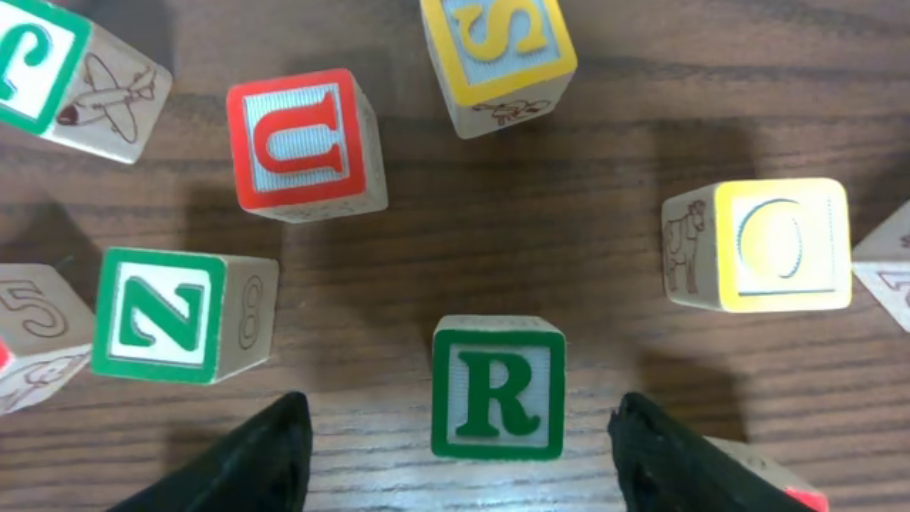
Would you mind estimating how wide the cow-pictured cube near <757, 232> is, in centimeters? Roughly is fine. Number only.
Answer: 3
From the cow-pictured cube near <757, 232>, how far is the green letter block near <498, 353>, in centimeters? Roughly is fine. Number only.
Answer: 6
